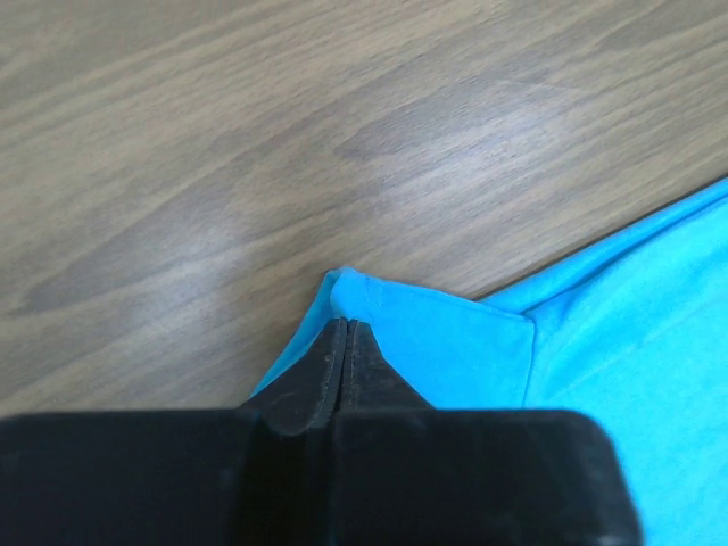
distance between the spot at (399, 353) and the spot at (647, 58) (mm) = 157
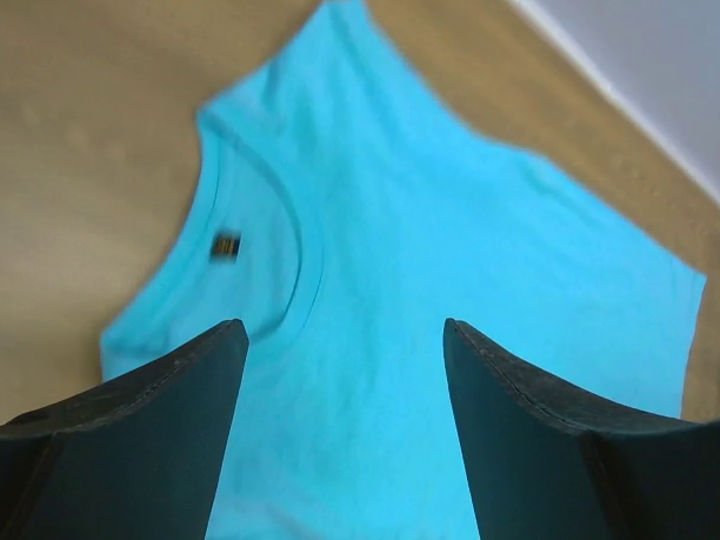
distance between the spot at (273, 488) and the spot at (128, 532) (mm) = 242
